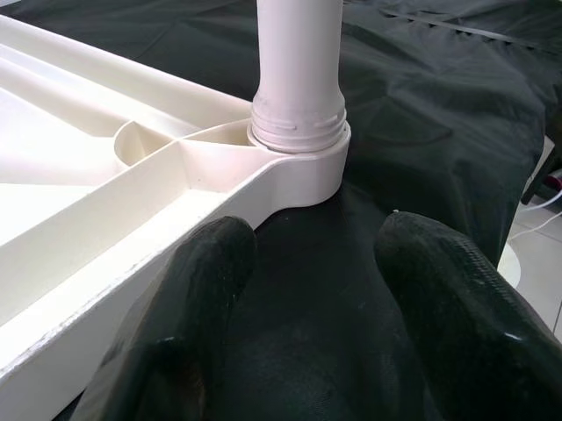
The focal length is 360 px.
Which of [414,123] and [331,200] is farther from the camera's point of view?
[414,123]

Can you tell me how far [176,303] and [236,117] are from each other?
0.514 feet

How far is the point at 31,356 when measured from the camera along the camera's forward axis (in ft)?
0.288

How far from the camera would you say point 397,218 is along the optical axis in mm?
92

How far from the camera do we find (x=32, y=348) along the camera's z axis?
0.290 feet

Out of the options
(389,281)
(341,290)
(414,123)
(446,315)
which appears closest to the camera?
(446,315)

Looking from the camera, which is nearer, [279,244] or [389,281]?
[389,281]

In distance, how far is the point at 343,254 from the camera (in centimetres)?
16.5

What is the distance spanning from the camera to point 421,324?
0.077m

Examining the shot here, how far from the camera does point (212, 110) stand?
20.7 cm

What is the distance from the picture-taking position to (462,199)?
0.200 metres

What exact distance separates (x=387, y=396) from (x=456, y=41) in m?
0.429

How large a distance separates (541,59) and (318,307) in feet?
1.330

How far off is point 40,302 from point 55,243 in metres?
0.025

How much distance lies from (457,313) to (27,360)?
99 millimetres

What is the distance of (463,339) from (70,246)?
0.145 m

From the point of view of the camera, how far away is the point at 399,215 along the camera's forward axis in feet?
0.306

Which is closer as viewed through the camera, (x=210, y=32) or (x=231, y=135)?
(x=231, y=135)

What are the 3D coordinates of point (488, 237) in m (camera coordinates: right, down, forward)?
(0.102, 0.014, 0.182)

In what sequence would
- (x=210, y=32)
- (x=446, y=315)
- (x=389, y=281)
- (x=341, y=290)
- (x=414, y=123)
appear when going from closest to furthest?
(x=446, y=315)
(x=389, y=281)
(x=341, y=290)
(x=414, y=123)
(x=210, y=32)

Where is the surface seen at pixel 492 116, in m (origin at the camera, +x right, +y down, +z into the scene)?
(0.160, -0.074, 0.279)

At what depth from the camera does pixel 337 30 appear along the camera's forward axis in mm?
142

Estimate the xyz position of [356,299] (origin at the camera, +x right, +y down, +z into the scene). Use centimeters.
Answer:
(2.8, 3.7, 14.7)
